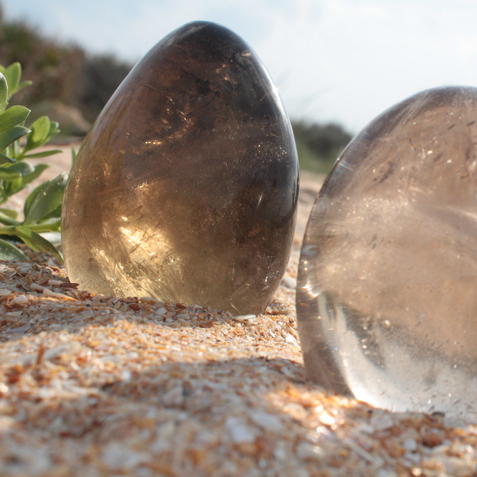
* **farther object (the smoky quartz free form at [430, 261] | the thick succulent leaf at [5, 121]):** The thick succulent leaf
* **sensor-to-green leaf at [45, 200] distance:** 20 centimeters
